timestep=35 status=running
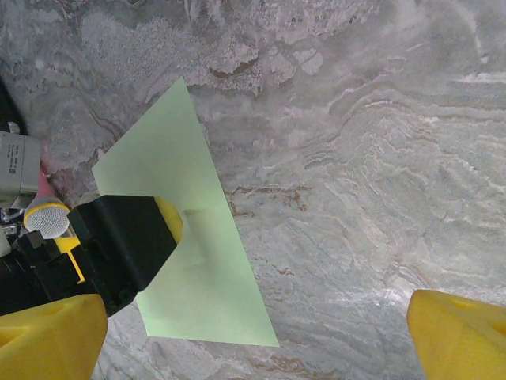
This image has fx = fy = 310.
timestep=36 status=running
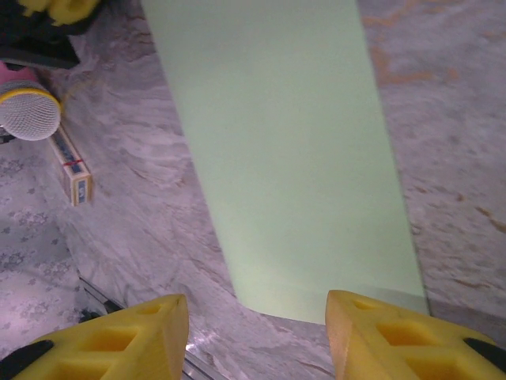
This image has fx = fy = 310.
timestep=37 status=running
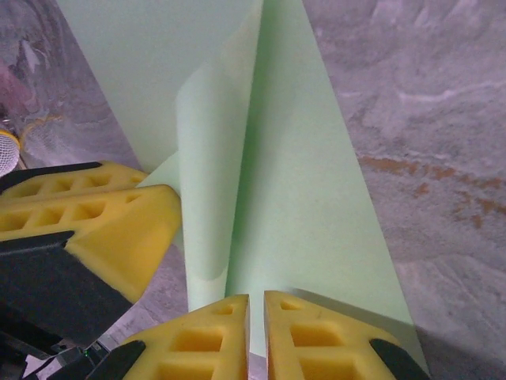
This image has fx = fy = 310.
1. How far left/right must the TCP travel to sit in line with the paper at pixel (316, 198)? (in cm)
For the paper at pixel (316, 198): 1.5 cm to the right.
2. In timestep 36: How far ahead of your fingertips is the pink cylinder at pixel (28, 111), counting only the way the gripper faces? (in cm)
Looks like 20.9 cm.
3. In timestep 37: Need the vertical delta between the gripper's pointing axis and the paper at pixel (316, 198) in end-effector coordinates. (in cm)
About 3.7 cm up.
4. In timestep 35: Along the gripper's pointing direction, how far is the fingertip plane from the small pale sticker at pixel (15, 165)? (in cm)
Around 11.3 cm to go.
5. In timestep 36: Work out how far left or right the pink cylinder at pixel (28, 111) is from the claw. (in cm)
It comes to 20.3 cm to the left.
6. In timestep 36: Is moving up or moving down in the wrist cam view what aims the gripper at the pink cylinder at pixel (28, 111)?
That's a move up.
